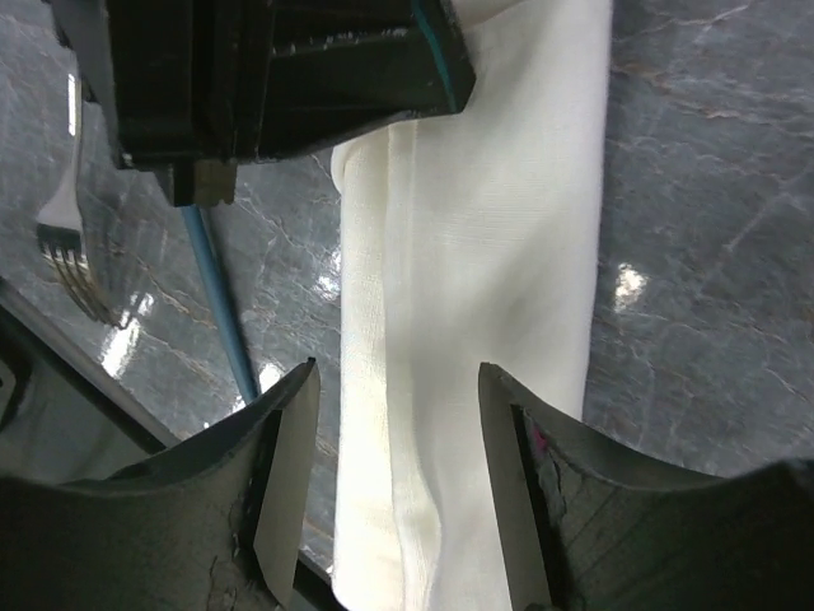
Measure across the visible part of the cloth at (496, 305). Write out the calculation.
Actual span ≈ 8.8 cm
Endpoints: (342, 297), (590, 311)
Span in pixels = √((590 − 342)² + (311 − 297)²) = 248 px
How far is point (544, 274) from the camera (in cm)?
16.0
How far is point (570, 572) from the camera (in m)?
0.071
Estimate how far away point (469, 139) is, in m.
0.156
